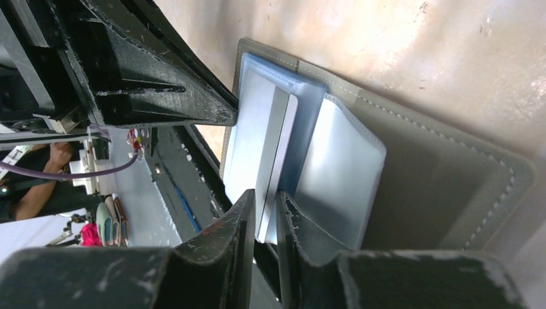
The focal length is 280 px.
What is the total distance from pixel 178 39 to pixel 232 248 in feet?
0.439

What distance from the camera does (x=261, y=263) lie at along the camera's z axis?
206 mm

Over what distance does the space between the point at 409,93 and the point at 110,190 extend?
81.9cm

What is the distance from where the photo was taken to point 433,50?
9.0 cm

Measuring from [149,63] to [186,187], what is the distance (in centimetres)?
17.6

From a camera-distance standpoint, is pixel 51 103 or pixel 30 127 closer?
pixel 51 103

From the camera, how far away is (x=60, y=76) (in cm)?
14.9

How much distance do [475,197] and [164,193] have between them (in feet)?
1.130

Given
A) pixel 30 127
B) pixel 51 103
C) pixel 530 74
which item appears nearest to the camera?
pixel 530 74

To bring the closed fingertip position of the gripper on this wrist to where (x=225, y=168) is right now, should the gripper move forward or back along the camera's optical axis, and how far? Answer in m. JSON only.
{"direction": "forward", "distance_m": 0.044}

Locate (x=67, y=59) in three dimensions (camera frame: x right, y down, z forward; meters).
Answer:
(-0.105, -0.049, 0.140)

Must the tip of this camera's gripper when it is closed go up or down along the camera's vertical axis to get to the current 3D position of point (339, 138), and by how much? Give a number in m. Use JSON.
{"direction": "up", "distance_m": 0.028}

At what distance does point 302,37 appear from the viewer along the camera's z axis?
0.441 feet

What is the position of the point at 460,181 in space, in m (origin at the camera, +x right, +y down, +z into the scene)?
(0.060, 0.008, 0.088)

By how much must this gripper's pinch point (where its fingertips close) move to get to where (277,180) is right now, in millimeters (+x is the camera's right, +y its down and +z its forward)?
(6, -8, -10)

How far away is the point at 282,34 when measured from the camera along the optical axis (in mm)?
146

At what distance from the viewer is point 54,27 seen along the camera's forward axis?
129 mm

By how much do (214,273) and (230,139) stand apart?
14.4 centimetres

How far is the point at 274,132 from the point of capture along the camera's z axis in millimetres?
134

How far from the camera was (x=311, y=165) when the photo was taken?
0.131 meters

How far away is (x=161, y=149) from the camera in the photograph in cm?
35.3

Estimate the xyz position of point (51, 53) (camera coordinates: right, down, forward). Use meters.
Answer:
(-0.115, -0.053, 0.142)

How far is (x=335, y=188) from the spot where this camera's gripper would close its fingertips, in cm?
4.3

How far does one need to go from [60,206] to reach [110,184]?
32.01 inches

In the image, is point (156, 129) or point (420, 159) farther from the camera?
point (156, 129)

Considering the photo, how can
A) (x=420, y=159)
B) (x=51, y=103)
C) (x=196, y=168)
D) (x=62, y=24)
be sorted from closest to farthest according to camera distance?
(x=420, y=159)
(x=62, y=24)
(x=51, y=103)
(x=196, y=168)

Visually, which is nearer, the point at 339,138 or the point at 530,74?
the point at 530,74
